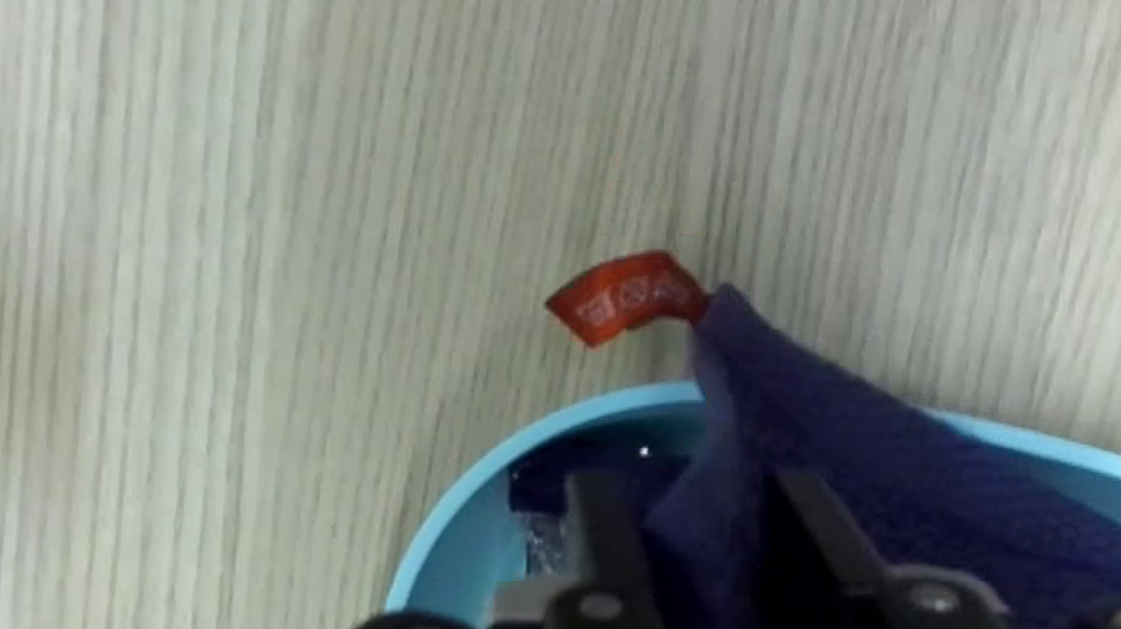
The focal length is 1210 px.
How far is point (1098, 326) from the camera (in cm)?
22.9
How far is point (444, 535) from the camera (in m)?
0.227
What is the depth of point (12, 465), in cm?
27.5
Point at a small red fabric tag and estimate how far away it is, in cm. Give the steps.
Pixel: (631, 294)
Endpoints: (552, 315), (698, 281)
Span in pixels = √((698 - 552)² + (315 - 281)²) = 150 px
Physical span ≈ 3.0 cm
Distance = focal length · physical span / span in pixels = 1210 · 3.0 / 150 = 24.2 cm
